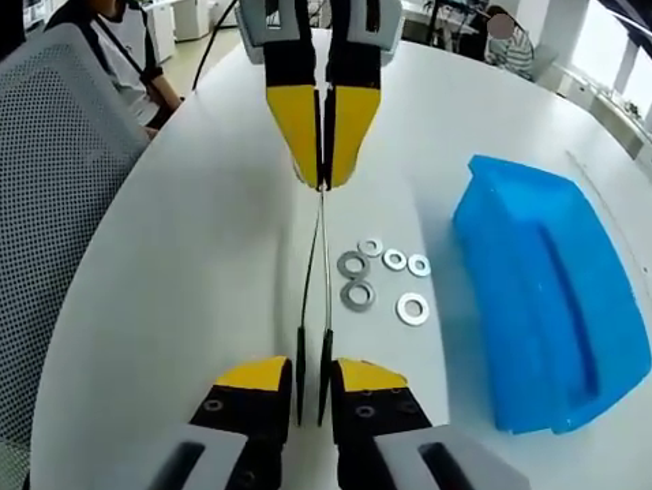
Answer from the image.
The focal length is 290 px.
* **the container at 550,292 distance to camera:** 164 millimeters.
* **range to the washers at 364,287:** 159 millimeters.
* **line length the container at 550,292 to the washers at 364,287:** 146 millimeters.
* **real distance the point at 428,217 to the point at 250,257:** 126 millimeters.
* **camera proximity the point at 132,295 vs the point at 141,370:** The point at 141,370.
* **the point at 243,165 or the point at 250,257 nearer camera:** The point at 250,257.
